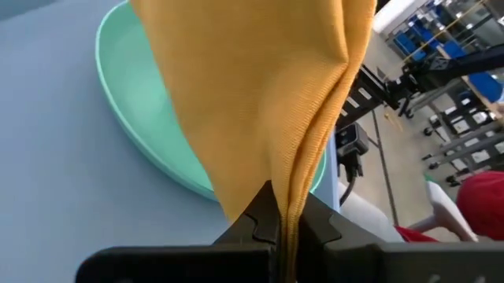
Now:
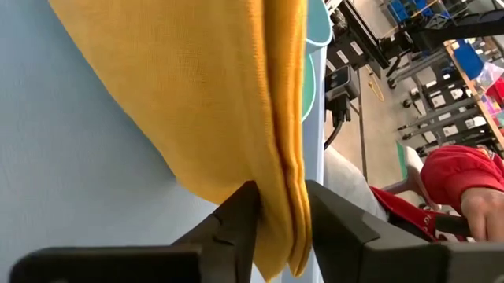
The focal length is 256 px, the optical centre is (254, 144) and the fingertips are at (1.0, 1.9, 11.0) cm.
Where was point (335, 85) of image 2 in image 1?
[345, 142]
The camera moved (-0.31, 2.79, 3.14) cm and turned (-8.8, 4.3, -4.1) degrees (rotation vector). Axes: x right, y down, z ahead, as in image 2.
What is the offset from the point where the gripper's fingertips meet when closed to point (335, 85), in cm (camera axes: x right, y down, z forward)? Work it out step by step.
In image 1: (345, 142)
Lens distortion: small
With the camera's turn undone = (345, 142) rotated by (8.8, -4.3, 4.1) degrees = (326, 109)
Shift in y = 109 - 85 = 24 px
Pixels from centre = 109 - 144 = -35 px
Depth = (focal length * move down - pixels from centre * move ahead) / shift = (256 * 2.79 - (-35) * 3.14) / 24 = (714.24 - (-109.9)) / 24 = 824.14 / 24 = 34.3 cm
Right of the camera = (x - centre x) * depth / focal length = (335 - 254) * 34.3 / 256 = 10.9 cm
Down from the camera = (y - centre y) * depth / focal length = (85 - 144) * 34.3 / 256 = -7.9 cm
From the fingertips = (right, down, depth) - fingertips = (10.9, -7.9, 34.3) - (1.0, 1.9, 11.0) = (9.9, -9.8, 23.3) cm
Would the fingertips close on that exact spot? no
